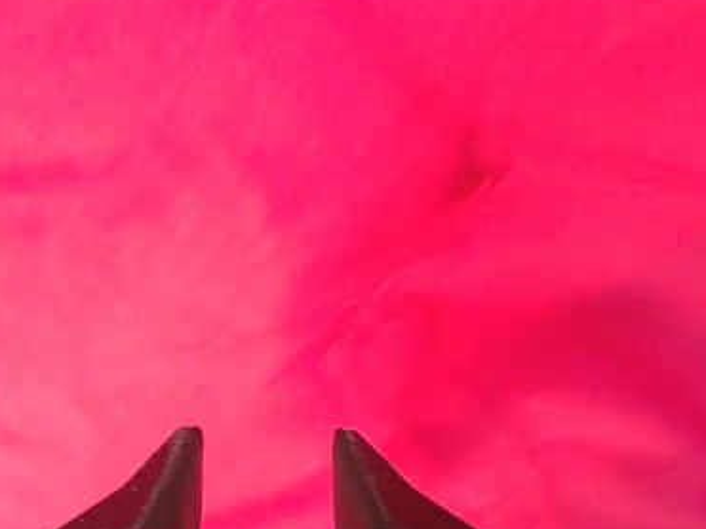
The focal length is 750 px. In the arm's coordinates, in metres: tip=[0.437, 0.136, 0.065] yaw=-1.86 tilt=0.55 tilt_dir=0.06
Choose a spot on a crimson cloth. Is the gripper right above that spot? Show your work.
Crimson cloth: pixel (480, 176)
Where the gripper would land: (309, 350)
Offset right in the picture ≈ 0.040 m
Offset up in the picture ≈ 0.046 m
Picture right, in the arm's axes = (cos(yaw), sin(yaw)) = (cos(-1.86), sin(-1.86)) = (-0.285, -0.958)
Picture up, in the arm's axes = (-sin(yaw), cos(yaw)) = (0.958, -0.285)
Move = offset right × picture right + offset up × picture up = 0.040 × (-0.285, -0.958) + 0.046 × (0.958, -0.285) = (0.033, -0.051) m
New position = tip + move = (0.437, 0.136) + (0.033, -0.051) = (0.470, 0.085) m
Length of the move = √(0.033² + (-0.051)²) = 0.061 m
Lined up (within 0.02 m)? 0.061 ≥ 0.02, so no
